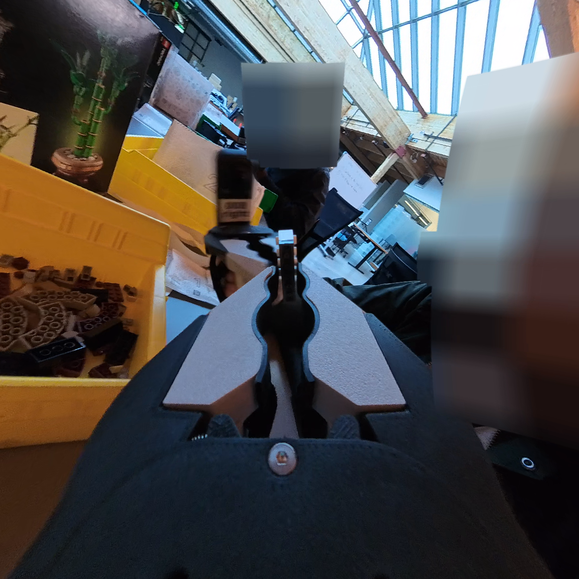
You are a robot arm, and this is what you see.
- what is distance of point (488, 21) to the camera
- around 149.6 in
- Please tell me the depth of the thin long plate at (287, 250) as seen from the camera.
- around 5.2 in
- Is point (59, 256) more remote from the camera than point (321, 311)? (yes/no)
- yes
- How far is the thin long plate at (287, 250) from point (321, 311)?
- around 1.9 in
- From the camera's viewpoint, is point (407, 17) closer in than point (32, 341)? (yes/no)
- no
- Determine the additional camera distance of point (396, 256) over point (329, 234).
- around 23.3 in
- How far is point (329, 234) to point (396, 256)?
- around 34.0 in
